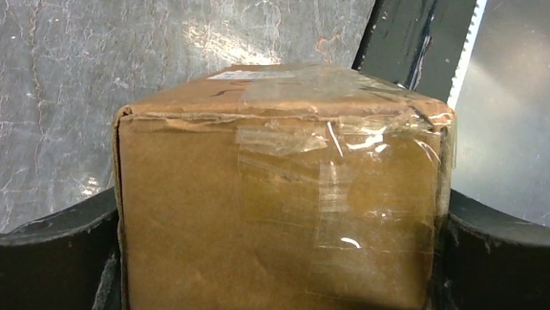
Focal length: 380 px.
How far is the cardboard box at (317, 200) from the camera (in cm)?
8.1
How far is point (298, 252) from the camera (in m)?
0.079
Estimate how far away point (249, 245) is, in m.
0.079
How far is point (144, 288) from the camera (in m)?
0.083
